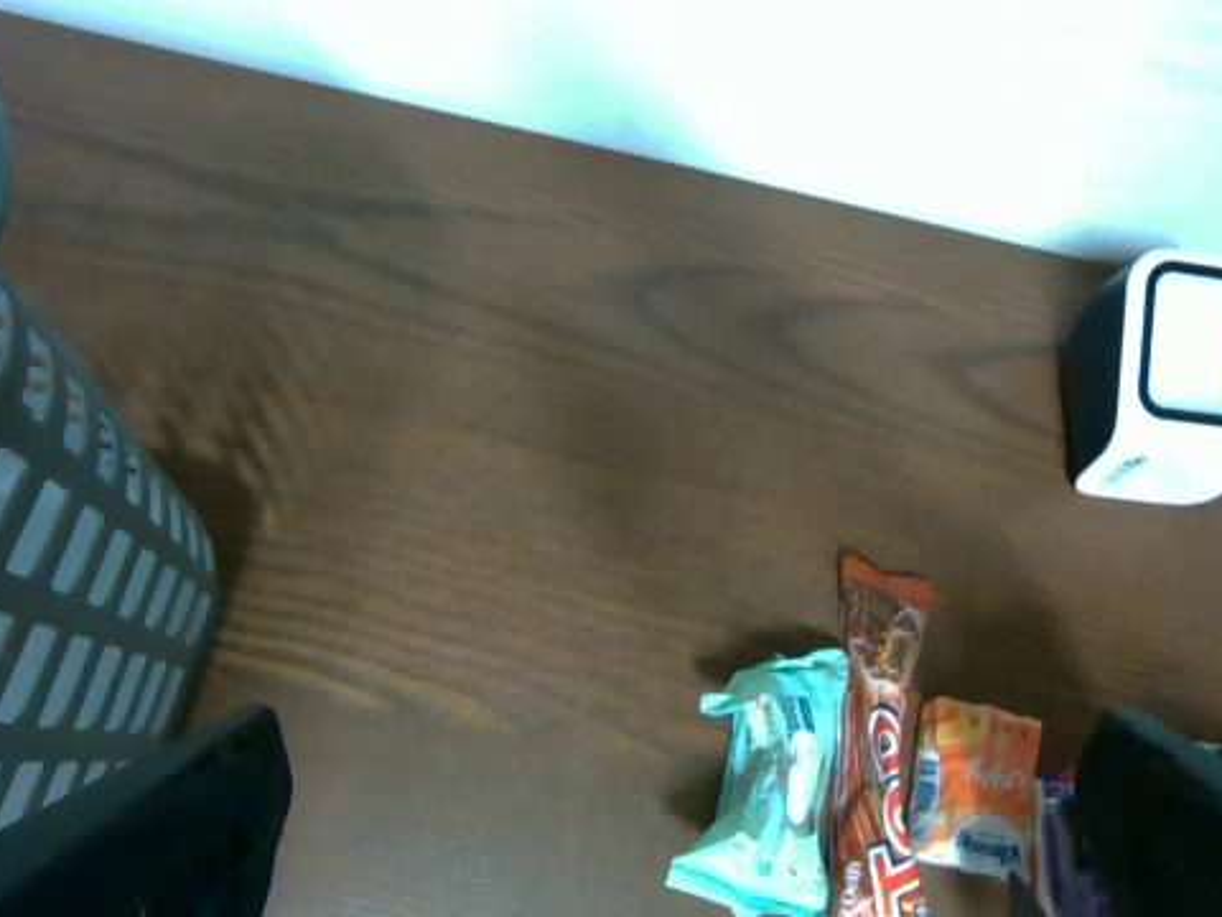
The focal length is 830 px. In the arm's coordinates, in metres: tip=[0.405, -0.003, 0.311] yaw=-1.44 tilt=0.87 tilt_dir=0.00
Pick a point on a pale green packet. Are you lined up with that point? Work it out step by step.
Pale green packet: at (752, 867)
Going straight down, the gripper lands at: (571, 795)
Offset right in the image ≈ 0.076 m
Offset up in the image ≈ -0.028 m
Image right, in the arm's axes = (cos(yaw), sin(yaw)) = (cos(-1.44), sin(-1.44)) = (0.130, -0.991)
Image up, in the arm's axes = (-sin(yaw), cos(yaw)) = (0.991, 0.130)
Move = offset right · image right + offset up · image up = 0.076 · (0.130, -0.991) + (-0.028) · (0.991, 0.130) = (-0.018, -0.079) m
Goal = tip + move = (0.405, -0.003) + (-0.018, -0.079) = (0.387, -0.082) m
Distance to move = √((-0.018)² + (-0.079)²) = 0.081 m
Lined up (within 0.02 m)? 0.081 ≥ 0.02, so no
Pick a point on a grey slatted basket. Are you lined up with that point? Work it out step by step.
Grey slatted basket: at (39, 559)
Going straight down, the gripper lands at: (571, 795)
Offset right in the image ≈ -0.157 m
Offset up in the image ≈ 0.056 m
Image right, in the arm's axes = (cos(yaw), sin(yaw)) = (cos(-1.44), sin(-1.44)) = (0.130, -0.991)
Image up, in the arm's axes = (-sin(yaw), cos(yaw)) = (0.991, 0.130)
Move = offset right · image right + offset up · image up = -0.157 · (0.130, -0.991) + 0.056 · (0.991, 0.130) = (0.035, 0.163) m
Goal = tip + move = (0.405, -0.003) + (0.035, 0.163) = (0.440, 0.160) m
Distance to move = √(0.035² + 0.163²) = 0.167 m
Lined up (within 0.02 m)? 0.167 ≥ 0.02, so no
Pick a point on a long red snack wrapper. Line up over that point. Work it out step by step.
Long red snack wrapper: at (887, 599)
Going straight down, the gripper lands at: (571, 795)
Offset right in the image ≈ 0.160 m
Offset up in the image ≈ 0.098 m
Image right, in the arm's axes = (cos(yaw), sin(yaw)) = (cos(-1.44), sin(-1.44)) = (0.130, -0.991)
Image up, in the arm's axes = (-sin(yaw), cos(yaw)) = (0.991, 0.130)
Move = offset right · image right + offset up · image up = 0.160 · (0.130, -0.991) + 0.098 · (0.991, 0.130) = (0.118, -0.146) m
Goal = tip + move = (0.405, -0.003) + (0.118, -0.146) = (0.523, -0.149) m
Distance to move = √(0.118² + (-0.146)²) = 0.188 m
Lined up before the move (within 0.02 m)? 0.188 ≥ 0.02, so no
